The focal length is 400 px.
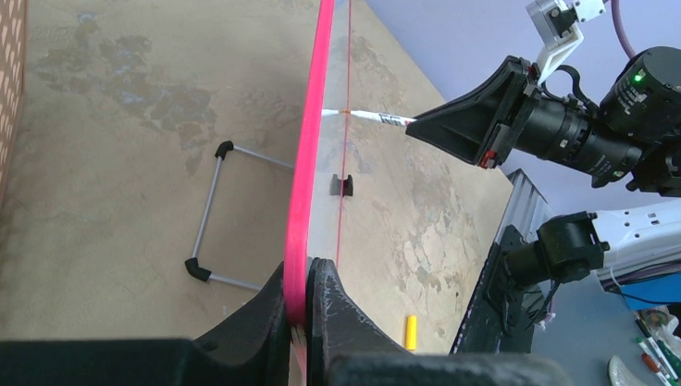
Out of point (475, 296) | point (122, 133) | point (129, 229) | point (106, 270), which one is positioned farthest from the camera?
point (475, 296)

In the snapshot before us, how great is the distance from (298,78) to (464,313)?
409mm

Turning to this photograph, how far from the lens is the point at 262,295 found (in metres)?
0.103

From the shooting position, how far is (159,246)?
13.57 inches

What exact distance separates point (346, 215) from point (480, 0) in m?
0.527

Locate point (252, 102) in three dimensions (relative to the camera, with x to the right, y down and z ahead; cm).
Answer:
(-11.0, -11.2, 49.1)

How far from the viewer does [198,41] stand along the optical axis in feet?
1.583

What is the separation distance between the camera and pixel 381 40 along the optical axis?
785 mm

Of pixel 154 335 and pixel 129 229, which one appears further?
pixel 129 229

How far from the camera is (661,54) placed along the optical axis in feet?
1.052

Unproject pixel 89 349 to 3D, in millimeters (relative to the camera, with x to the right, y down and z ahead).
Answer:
(-23, 14, 35)

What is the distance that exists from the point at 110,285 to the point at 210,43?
0.319 m

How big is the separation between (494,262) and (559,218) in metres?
0.123

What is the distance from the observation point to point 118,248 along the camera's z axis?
1.064 ft

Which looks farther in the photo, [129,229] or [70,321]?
[129,229]

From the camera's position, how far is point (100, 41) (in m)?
0.402

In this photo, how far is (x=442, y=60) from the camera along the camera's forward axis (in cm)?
84.5

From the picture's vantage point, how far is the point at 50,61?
0.360 metres

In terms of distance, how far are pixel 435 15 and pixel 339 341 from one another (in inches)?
33.34

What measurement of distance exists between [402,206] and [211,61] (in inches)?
12.72

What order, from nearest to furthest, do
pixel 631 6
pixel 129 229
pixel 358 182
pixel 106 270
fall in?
pixel 106 270 < pixel 129 229 < pixel 358 182 < pixel 631 6

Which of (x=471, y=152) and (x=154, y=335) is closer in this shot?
(x=154, y=335)

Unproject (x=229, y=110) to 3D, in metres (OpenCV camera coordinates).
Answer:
(-0.131, -0.096, 0.463)
